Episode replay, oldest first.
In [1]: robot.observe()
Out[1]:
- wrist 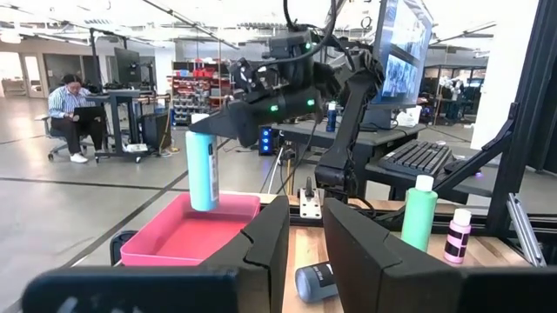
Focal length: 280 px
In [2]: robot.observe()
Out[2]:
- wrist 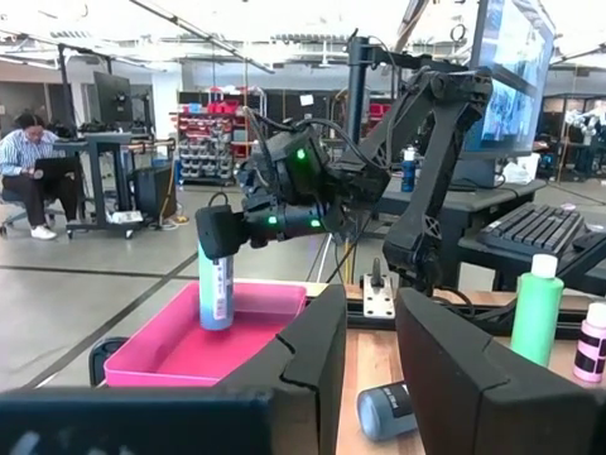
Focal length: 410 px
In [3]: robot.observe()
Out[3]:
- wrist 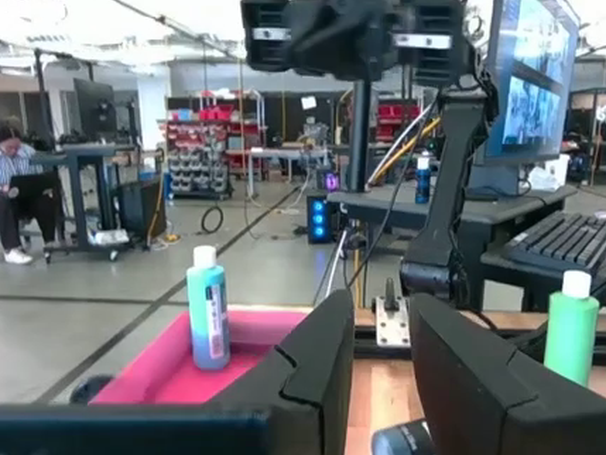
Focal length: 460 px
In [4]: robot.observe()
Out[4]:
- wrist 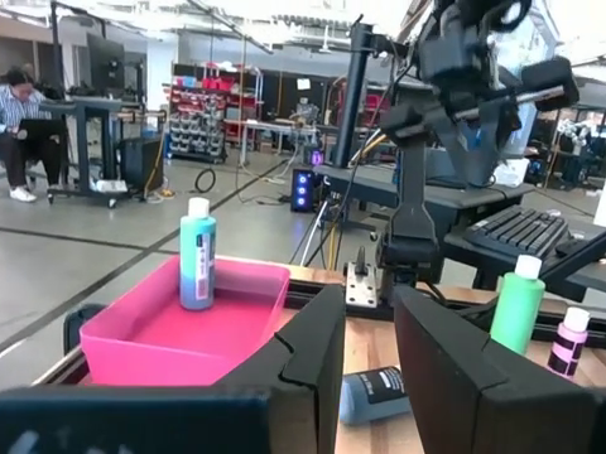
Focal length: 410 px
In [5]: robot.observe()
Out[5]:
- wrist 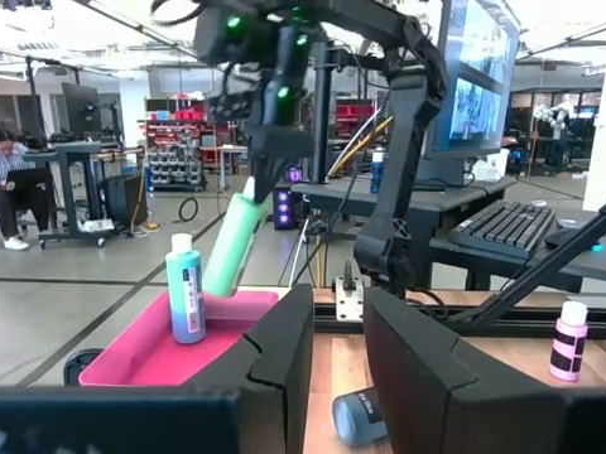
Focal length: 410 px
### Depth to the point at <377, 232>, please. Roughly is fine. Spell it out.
two feet

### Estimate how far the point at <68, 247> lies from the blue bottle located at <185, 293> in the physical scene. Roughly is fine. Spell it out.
twelve feet

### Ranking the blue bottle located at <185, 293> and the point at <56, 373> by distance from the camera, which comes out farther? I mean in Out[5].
the point at <56, 373>

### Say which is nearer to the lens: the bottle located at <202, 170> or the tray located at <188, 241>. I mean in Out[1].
the bottle

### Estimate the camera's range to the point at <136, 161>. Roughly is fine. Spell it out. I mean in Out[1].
twelve feet

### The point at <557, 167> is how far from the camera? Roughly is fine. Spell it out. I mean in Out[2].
sixteen feet

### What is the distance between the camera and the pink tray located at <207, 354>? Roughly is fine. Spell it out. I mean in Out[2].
two feet

